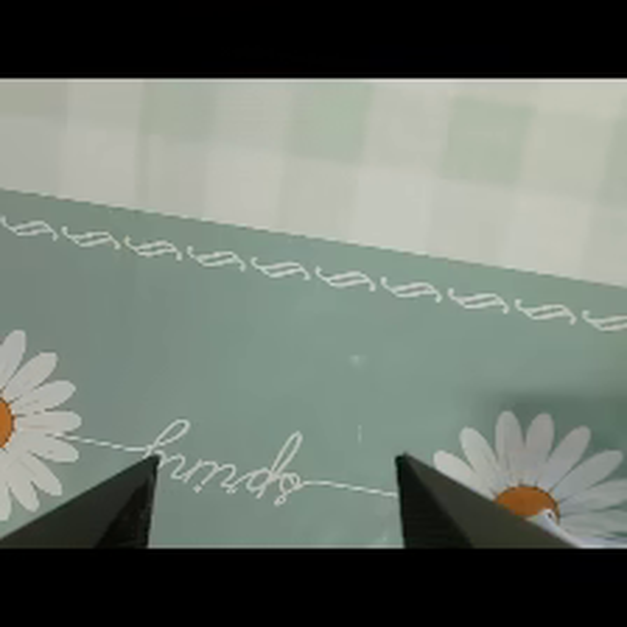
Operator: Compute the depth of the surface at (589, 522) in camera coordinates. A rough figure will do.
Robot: Its depth is about 0.35 metres.
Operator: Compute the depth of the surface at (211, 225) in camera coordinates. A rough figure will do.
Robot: Its depth is about 0.34 metres.
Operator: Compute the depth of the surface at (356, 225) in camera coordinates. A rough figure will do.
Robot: Its depth is about 0.33 metres.
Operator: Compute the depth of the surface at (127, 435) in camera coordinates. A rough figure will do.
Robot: Its depth is about 0.37 metres.
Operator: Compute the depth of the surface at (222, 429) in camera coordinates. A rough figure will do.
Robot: Its depth is about 0.36 metres.
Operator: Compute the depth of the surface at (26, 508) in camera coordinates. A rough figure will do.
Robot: Its depth is about 0.38 metres.
